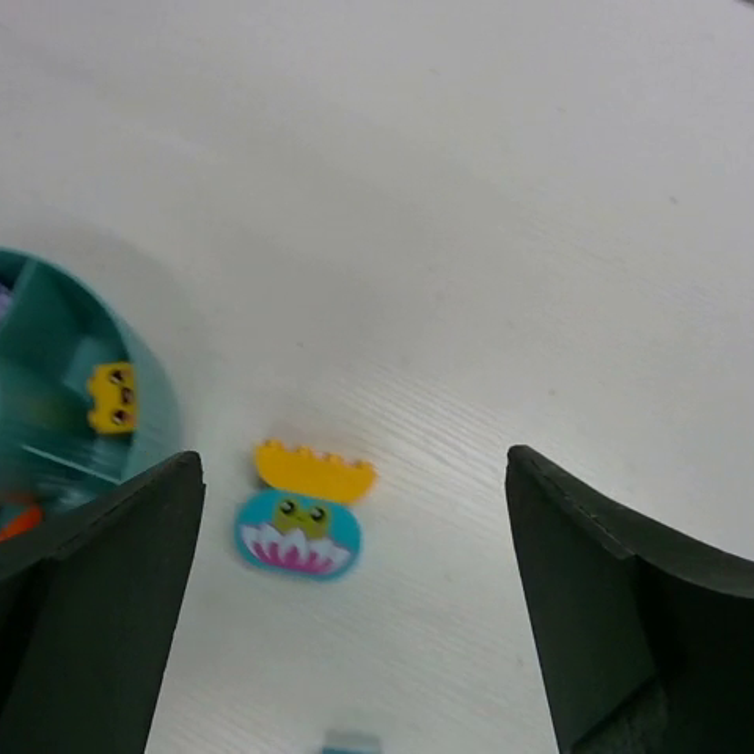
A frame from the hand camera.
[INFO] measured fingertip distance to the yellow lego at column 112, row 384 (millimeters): 178
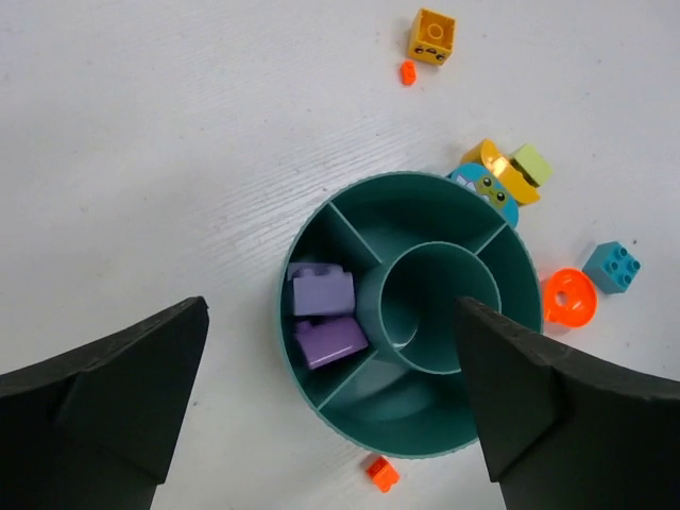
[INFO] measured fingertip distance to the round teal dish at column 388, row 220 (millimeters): 148
